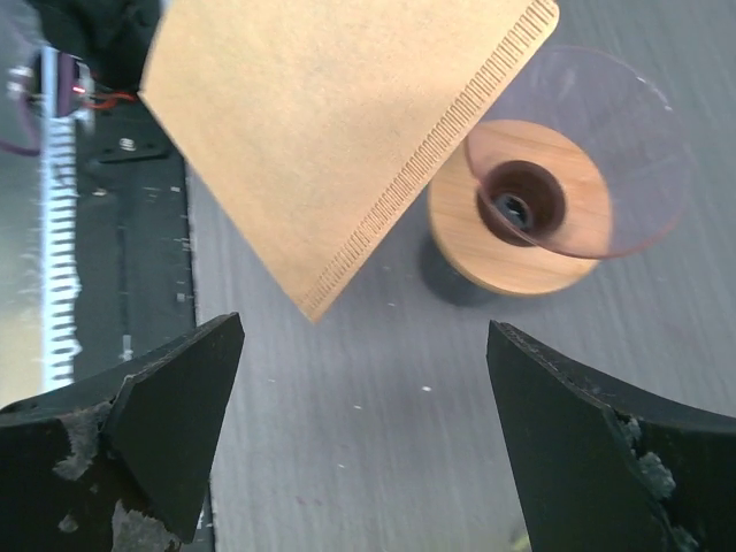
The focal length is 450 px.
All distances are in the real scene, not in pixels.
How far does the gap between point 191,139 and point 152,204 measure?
0.942 feet

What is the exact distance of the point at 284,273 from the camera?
15.8cm

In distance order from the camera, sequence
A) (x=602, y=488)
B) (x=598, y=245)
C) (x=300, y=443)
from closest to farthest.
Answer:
(x=602, y=488)
(x=598, y=245)
(x=300, y=443)

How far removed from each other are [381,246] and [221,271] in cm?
14.8

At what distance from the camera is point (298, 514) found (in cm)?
36.3

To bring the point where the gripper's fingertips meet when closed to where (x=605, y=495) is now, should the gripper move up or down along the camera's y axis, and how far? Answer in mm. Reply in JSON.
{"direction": "down", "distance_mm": 19}

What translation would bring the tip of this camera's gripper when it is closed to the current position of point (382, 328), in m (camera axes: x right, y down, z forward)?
(0.014, 0.029, 0.255)

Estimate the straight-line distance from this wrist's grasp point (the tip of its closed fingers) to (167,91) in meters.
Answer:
0.12

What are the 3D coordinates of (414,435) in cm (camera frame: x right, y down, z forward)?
(3.8, 13.6, 38.3)

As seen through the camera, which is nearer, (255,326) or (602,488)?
(602,488)

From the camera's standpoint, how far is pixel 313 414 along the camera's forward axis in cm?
38.2

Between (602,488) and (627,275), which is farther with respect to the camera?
(627,275)

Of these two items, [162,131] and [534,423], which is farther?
[162,131]

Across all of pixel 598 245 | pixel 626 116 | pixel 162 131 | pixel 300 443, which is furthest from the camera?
pixel 162 131

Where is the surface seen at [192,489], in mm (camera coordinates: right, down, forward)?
(-45, 54, 112)

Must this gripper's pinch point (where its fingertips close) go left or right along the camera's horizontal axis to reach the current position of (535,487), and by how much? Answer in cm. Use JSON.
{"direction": "right", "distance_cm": 4.2}

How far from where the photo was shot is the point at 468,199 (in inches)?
11.19

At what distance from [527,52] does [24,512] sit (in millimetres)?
128

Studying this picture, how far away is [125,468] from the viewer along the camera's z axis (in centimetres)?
8.2

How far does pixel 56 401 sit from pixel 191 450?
0.04m

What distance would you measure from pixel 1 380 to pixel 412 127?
42.5 cm

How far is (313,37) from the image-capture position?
13.0 cm

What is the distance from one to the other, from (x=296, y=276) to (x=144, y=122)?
1.219 ft

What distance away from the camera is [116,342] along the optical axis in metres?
0.39

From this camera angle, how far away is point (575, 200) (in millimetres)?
285

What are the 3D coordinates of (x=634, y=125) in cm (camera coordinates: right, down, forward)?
(14.4, -8.2, 24.3)

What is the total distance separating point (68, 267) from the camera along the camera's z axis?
1.308ft
